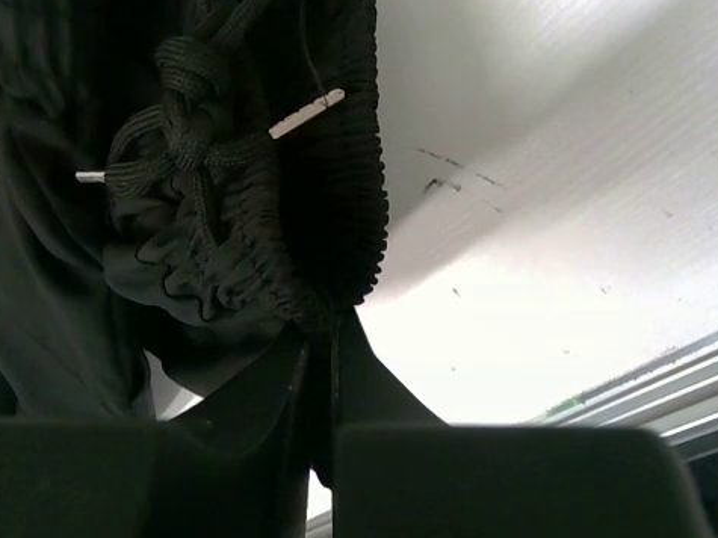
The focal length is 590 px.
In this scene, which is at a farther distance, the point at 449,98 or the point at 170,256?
the point at 449,98

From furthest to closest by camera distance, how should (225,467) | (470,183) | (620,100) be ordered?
(470,183) → (620,100) → (225,467)

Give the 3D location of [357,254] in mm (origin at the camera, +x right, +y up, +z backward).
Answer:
(0, 4, -158)

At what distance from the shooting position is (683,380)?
27.2 cm

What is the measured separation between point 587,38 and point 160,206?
0.455 ft

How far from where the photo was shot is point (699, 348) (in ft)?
0.83

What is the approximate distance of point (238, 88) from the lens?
0.14m

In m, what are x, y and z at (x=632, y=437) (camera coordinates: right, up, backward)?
(0.015, -0.009, -0.034)

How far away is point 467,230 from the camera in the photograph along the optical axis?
23.9 centimetres

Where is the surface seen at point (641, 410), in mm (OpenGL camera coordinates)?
(137, -68, -290)

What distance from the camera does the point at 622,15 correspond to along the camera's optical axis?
0.576 ft

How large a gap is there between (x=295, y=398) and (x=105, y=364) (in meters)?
0.16

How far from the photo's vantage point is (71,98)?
0.550 ft

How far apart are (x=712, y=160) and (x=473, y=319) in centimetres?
11.5

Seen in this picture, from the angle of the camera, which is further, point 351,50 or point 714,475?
point 714,475

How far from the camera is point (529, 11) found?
0.592ft

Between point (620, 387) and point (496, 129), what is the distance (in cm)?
14.7

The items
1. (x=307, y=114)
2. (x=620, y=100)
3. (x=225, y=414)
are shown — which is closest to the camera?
(x=225, y=414)

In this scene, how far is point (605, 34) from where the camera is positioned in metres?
0.18

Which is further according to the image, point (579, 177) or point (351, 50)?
point (579, 177)

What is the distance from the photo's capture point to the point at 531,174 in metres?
0.22

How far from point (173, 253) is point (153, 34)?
0.07 metres

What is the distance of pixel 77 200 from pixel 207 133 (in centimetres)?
7.0
